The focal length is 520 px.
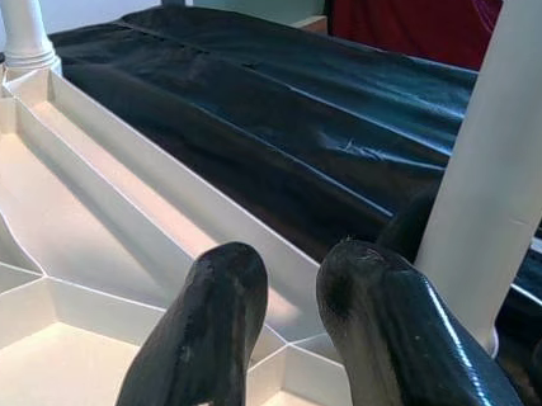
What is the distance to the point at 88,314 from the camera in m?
0.221

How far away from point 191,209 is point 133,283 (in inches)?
2.74

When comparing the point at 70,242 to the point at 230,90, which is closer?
the point at 70,242

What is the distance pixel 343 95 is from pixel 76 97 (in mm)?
251

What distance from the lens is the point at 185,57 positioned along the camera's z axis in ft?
1.948

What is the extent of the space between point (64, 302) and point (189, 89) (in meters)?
0.331

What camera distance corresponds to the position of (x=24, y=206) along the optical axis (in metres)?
0.312

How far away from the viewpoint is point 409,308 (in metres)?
0.071

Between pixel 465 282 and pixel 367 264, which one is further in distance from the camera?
pixel 465 282

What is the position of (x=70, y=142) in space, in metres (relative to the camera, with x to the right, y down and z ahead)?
(-0.151, -0.045, 0.381)

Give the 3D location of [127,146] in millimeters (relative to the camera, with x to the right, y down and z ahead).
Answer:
(-102, -40, 363)

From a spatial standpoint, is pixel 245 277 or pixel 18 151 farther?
pixel 18 151

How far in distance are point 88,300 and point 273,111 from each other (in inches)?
11.60

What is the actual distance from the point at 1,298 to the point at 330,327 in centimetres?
16.6

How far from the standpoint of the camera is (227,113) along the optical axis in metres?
0.467

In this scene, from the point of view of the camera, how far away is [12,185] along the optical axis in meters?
0.331

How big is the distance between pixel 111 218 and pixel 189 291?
23.6 cm

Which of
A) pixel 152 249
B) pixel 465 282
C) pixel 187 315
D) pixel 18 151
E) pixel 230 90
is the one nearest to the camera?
pixel 187 315

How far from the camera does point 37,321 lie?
0.220 m

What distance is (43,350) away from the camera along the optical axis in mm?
212

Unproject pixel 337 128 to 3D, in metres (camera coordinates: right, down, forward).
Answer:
(0.056, -0.063, 0.443)

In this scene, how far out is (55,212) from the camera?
1.016 ft

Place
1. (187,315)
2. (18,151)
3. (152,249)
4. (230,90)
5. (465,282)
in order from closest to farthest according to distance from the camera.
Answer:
1. (187,315)
2. (465,282)
3. (152,249)
4. (18,151)
5. (230,90)
